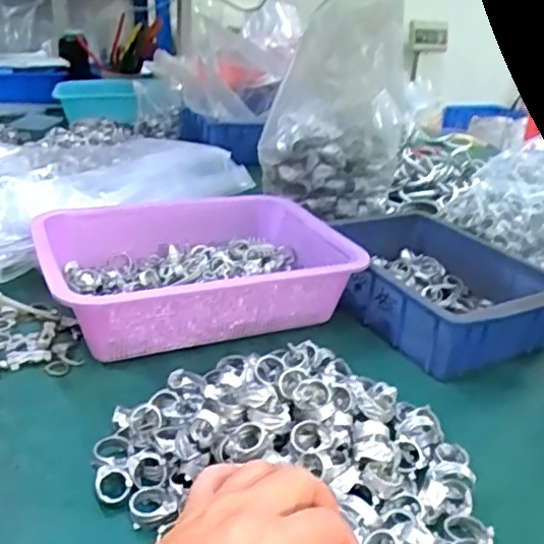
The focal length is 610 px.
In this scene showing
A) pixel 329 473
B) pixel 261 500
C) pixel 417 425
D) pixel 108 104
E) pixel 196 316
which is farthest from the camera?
pixel 108 104

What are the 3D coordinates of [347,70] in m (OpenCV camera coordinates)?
(0.100, -0.267, 0.804)

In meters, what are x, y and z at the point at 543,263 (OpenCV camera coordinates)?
(0.300, -0.009, 0.669)

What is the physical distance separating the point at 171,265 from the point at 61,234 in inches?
4.68

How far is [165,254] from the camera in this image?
2.351ft

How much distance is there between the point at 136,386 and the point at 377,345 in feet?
0.81

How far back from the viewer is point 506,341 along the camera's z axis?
1.916 feet

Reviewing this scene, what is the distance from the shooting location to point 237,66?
4.322 ft

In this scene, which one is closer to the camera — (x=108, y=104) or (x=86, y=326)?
(x=86, y=326)

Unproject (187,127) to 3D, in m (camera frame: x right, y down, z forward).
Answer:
(-0.170, -0.291, 1.226)

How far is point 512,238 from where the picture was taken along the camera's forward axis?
70.5 centimetres

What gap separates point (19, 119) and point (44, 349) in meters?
1.05

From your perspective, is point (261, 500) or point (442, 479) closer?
point (261, 500)

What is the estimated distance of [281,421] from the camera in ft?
1.39

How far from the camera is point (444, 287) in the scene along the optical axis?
0.69 meters

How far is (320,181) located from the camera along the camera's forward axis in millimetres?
772

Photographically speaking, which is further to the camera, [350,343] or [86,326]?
[350,343]

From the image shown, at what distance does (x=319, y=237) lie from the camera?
669 mm

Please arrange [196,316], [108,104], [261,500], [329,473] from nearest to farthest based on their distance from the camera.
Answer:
[261,500] → [329,473] → [196,316] → [108,104]

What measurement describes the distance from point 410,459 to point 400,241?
0.36m

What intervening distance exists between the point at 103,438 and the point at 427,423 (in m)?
0.24

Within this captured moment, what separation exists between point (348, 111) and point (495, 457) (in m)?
0.48

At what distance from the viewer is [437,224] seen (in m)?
0.74
